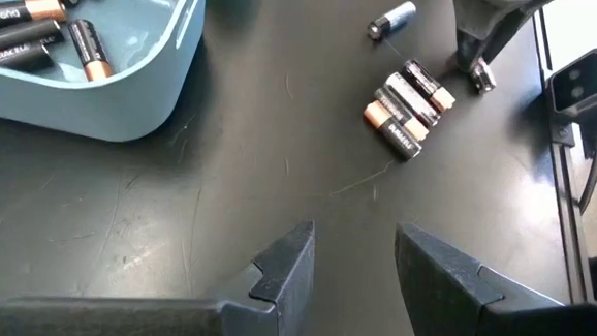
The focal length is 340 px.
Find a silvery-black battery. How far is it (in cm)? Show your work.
Location: (414, 100)
Opposite edges: (389, 76), (435, 123)
Size in the image = √((435 − 389)² + (123 − 76)²) = 66 px
True size ≈ 5.1 cm
Depth = focal length × true size ÷ size in the image = 340 × 5.1 ÷ 66 = 26.3 cm
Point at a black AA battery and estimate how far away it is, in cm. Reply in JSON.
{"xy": [26, 58], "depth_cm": 18.8}
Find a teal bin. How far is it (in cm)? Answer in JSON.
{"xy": [111, 110], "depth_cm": 15.0}
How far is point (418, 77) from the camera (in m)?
0.263
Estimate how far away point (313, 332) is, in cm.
19.4
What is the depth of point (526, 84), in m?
0.311
